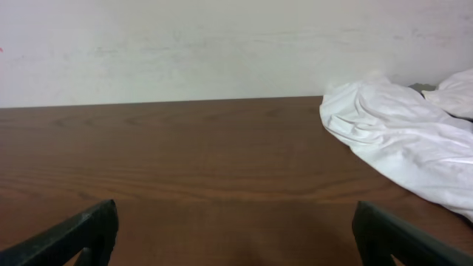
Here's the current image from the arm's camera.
Q1. For this image, determine the depth of the white cloth near [400, 132]. No need to be exact.
A1. 38 centimetres.

Q2. Identify whether the white cloth near [400, 132] is left or right of the gripper in the image.
A2. Right.

